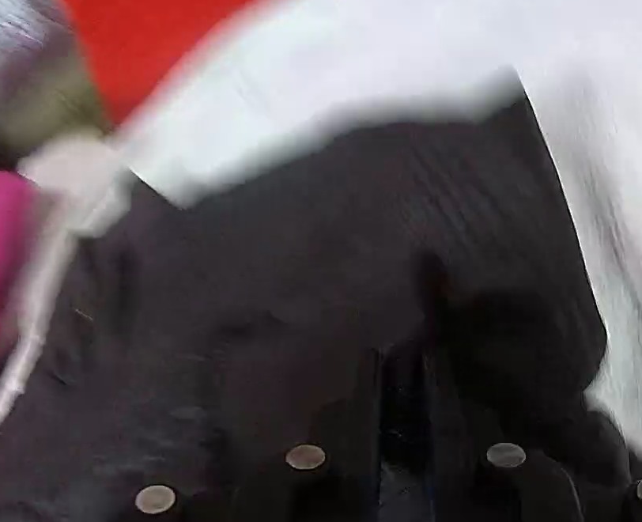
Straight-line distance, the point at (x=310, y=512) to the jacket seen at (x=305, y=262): 5.0 inches.
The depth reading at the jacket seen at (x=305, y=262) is 7.6 inches.
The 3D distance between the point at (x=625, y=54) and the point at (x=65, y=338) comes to 14.6 inches.
